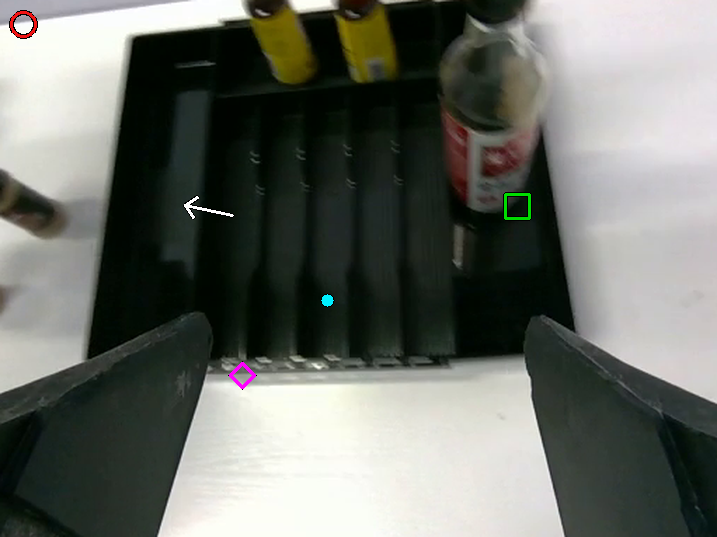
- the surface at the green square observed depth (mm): 472
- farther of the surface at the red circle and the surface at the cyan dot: surface at the red circle
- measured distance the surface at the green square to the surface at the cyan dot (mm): 183
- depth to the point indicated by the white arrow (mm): 531
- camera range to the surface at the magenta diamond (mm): 480
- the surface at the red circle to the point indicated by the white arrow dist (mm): 327
